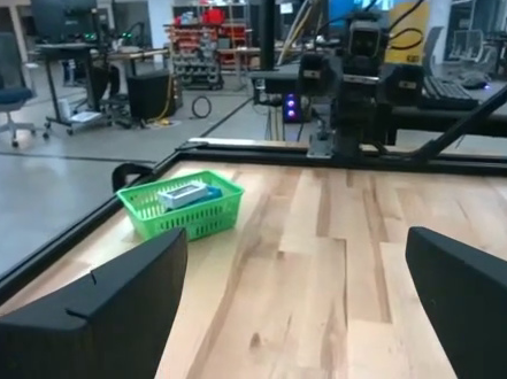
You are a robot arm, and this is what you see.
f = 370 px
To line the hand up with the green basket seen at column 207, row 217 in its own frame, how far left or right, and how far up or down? Move 91 mm to the left and 173 mm down.
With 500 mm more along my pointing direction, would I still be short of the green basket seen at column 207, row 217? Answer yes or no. no
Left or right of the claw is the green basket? Left for the green basket.
